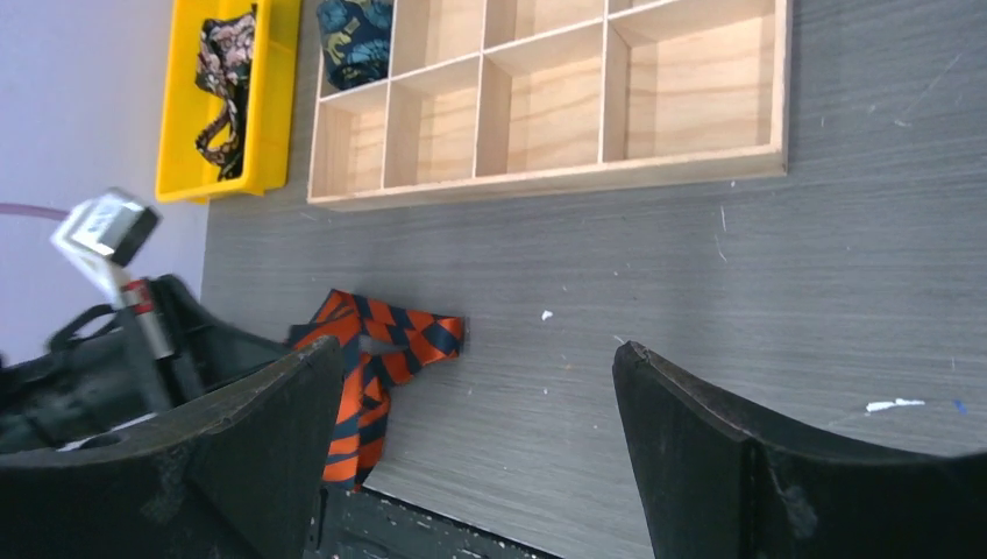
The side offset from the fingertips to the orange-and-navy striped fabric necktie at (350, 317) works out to 12 cm to the left.
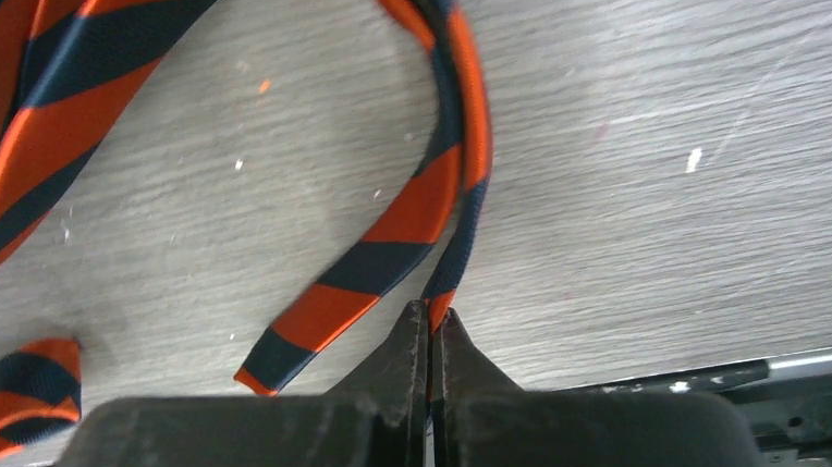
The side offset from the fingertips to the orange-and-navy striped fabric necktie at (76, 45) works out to 10 cm to the left.
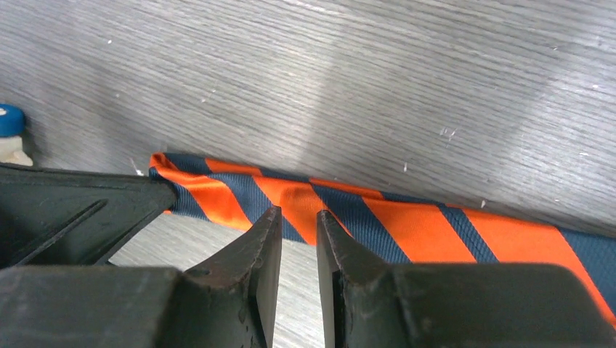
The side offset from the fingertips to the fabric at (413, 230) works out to 5 cm to the right.
